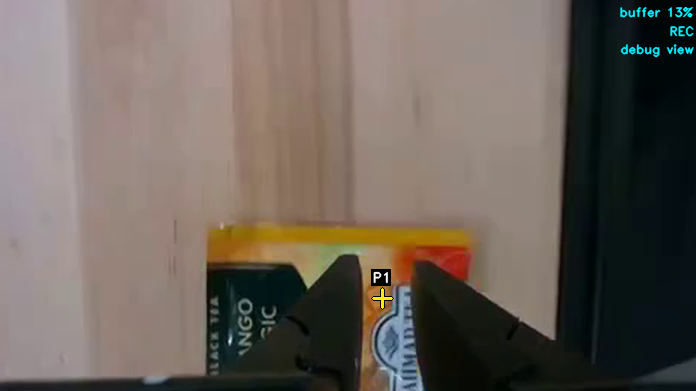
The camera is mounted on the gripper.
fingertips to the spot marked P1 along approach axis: 37 millimetres.
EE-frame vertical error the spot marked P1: Down: 28 millimetres.
